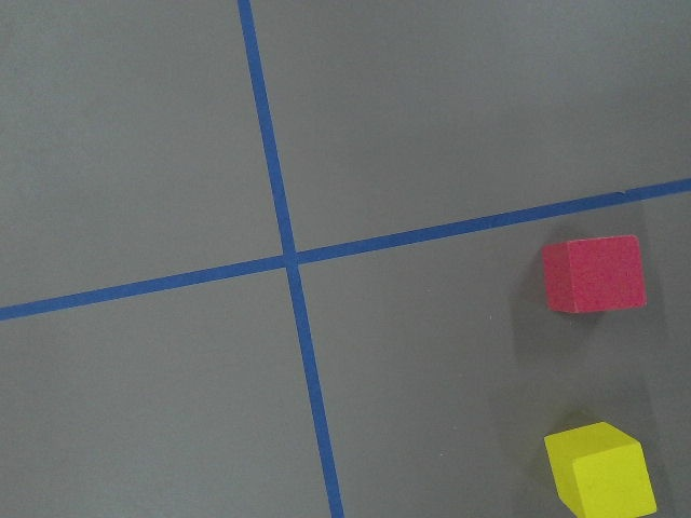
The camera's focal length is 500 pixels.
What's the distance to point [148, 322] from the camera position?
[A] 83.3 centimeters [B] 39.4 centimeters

[B]

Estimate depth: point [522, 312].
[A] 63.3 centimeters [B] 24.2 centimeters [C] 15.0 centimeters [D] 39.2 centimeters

[D]

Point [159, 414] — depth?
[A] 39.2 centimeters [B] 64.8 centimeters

[A]

